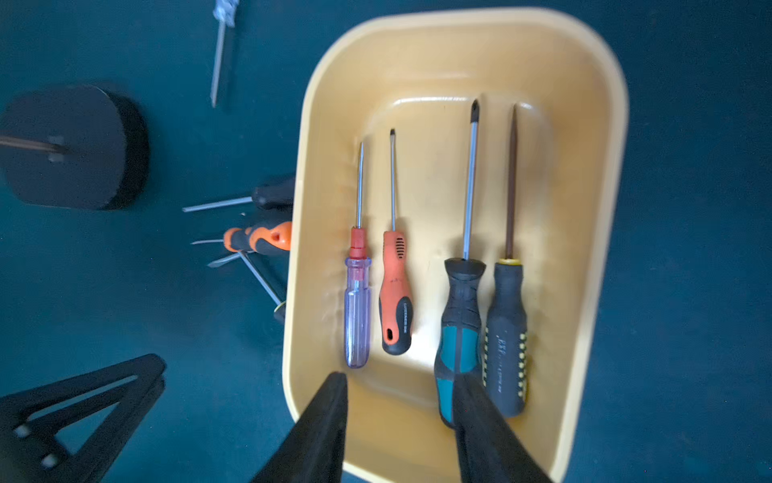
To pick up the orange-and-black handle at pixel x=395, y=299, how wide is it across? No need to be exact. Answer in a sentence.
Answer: The orange-and-black handle at pixel x=395, y=299 is approximately 2 centimetres in width.
